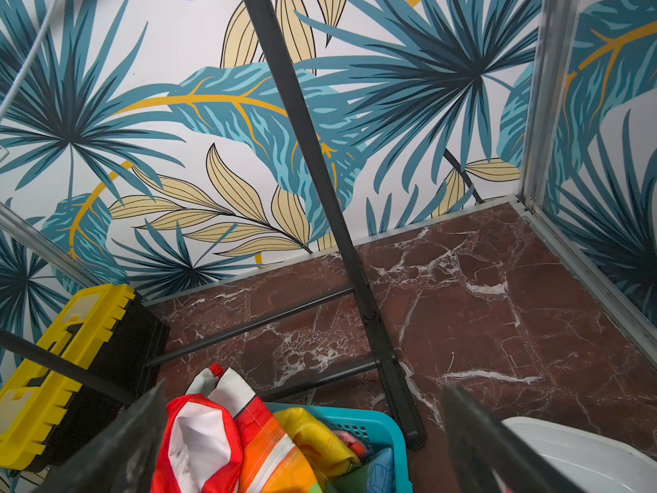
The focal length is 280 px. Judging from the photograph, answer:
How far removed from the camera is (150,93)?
0.50 meters

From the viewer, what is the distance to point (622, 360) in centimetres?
42.5

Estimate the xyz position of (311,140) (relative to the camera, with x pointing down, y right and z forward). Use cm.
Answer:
(-11.0, -2.1, 30.6)

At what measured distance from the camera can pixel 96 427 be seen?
21.76 inches

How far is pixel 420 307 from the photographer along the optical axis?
563mm

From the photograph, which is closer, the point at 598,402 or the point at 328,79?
the point at 598,402

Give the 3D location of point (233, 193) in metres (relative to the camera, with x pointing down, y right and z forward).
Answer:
(-0.120, -0.232, 0.651)

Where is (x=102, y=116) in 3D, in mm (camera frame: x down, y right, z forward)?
(-246, -458, 514)

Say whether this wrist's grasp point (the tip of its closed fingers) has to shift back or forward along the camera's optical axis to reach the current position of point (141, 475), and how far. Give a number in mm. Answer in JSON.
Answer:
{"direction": "back", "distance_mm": 18}

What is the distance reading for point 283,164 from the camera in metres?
0.61

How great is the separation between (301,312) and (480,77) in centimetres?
56.1

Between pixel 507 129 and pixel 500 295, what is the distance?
12.49 inches

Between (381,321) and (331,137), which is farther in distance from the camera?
(331,137)

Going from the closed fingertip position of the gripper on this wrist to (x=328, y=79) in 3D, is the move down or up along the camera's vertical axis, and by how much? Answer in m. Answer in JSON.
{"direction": "up", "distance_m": 0.339}

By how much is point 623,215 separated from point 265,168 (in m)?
0.63

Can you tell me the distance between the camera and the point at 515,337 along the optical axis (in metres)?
0.48

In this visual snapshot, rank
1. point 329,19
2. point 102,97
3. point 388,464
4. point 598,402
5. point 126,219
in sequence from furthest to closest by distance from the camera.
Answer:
point 126,219 > point 102,97 > point 329,19 > point 598,402 > point 388,464

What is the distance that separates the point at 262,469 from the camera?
319mm

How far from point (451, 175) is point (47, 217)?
101.0 centimetres

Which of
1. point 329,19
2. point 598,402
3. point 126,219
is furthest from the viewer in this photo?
point 126,219

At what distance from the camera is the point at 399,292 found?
0.60 meters

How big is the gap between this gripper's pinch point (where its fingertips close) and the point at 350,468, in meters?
0.34

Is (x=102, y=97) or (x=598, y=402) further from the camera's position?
(x=102, y=97)

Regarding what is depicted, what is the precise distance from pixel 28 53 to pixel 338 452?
788 mm

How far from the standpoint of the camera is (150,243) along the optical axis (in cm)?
72.7

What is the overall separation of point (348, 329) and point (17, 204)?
86.0 cm

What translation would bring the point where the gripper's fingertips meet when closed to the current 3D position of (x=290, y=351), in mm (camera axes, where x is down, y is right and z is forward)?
(156, -75, 488)
